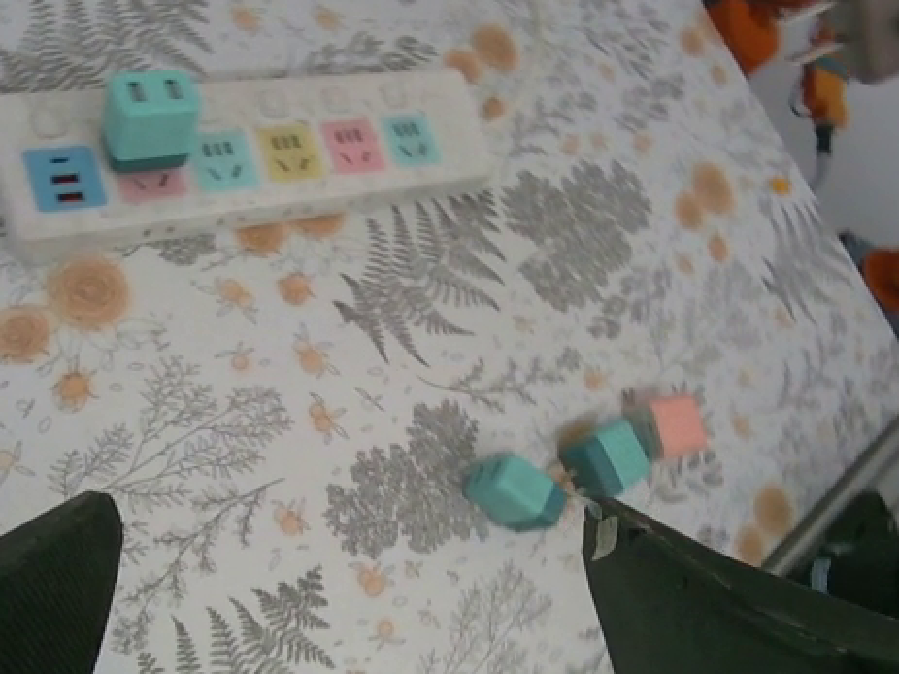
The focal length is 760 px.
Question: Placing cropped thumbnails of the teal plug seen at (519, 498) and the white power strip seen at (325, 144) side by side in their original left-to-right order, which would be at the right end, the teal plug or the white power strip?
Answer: the teal plug

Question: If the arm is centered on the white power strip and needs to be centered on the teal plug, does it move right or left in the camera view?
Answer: right

